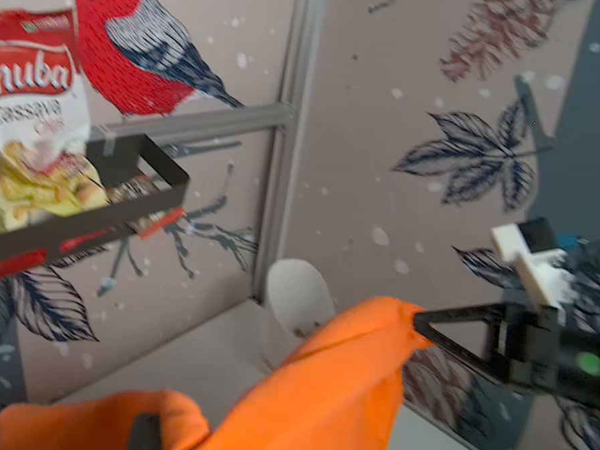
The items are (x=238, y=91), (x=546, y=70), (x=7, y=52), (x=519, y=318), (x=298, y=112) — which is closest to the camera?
(x=7, y=52)

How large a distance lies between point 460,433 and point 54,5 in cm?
93.9

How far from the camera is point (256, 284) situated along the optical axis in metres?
1.102

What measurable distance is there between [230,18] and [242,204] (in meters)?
0.386

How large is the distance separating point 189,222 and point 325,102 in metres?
0.348

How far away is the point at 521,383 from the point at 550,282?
0.285 ft

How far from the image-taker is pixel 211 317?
39.60 inches

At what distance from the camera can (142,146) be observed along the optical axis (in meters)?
0.611

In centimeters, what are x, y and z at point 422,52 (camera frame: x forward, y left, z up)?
(80.3, -18.9, 26.9)

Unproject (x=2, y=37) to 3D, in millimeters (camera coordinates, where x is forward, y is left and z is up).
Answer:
(372, 288, 172)

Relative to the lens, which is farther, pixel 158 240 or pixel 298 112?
pixel 298 112

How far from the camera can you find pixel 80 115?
46.4 cm

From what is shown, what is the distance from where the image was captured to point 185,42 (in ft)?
2.240

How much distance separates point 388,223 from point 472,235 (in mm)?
134

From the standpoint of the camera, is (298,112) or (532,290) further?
(298,112)

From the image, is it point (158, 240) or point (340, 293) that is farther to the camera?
point (340, 293)

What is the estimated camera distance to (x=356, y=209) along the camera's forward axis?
3.088ft

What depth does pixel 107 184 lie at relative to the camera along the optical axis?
0.577m

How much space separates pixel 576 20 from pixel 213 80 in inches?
19.84

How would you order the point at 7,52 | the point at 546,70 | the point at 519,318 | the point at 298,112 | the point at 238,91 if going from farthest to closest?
the point at 298,112 > the point at 238,91 > the point at 546,70 > the point at 519,318 > the point at 7,52

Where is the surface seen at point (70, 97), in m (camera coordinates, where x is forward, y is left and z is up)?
(0.447, 0.251, 0.132)

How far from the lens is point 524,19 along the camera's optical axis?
72.4cm

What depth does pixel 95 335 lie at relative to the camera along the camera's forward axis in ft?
2.486
